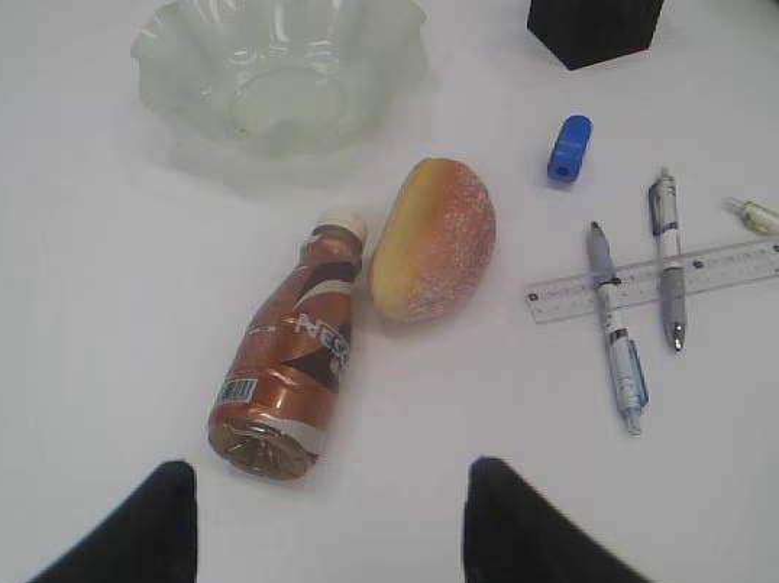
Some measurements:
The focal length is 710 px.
(1) The plate at column 281, row 64 is the destination. Which way should the bread be pushed: left or right?
Solution: Left
(2) The bread is fixed in place. Closer to the camera or farther from it: which way does the plate at column 281, row 64 have to go to reach it?
Solution: Closer
(3) Direction check: does moving the bread to the bottle mean going left or right in the image?
Solution: Left
(4) Look at the bottle. Is the plate at column 281, row 64 farther from the camera than that, or closer?
Solution: Farther
